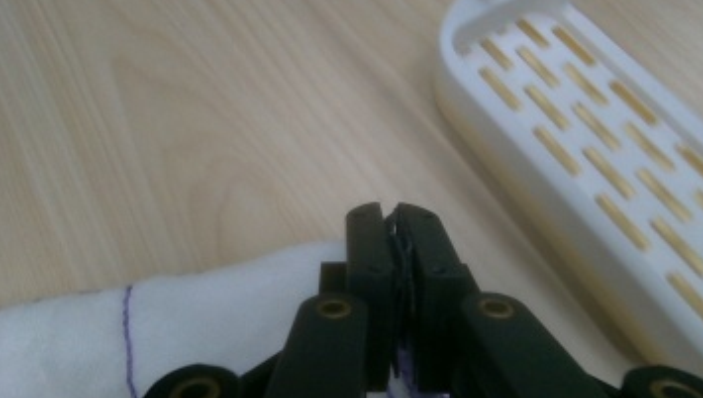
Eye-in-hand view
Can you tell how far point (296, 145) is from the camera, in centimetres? 17.3 centimetres, roughly.
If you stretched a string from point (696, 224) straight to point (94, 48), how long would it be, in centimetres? I'd say 25.0 centimetres.
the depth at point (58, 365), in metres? It's about 0.138 metres away.
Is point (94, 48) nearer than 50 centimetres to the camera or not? yes
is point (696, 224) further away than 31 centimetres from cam no
